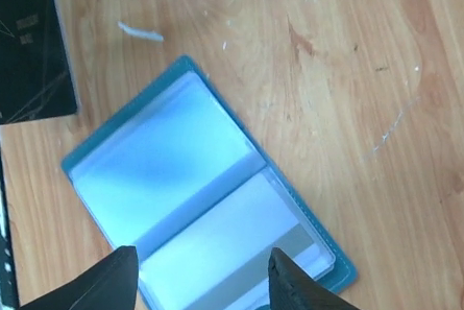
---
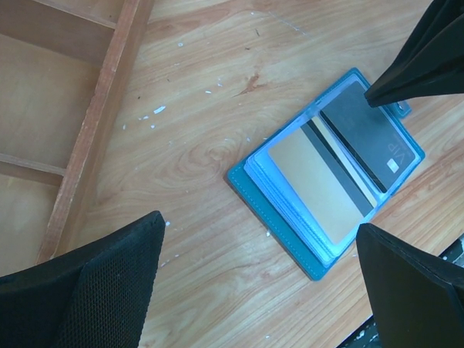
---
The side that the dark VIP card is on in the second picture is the right.
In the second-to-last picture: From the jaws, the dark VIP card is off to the left as seen in the photo.
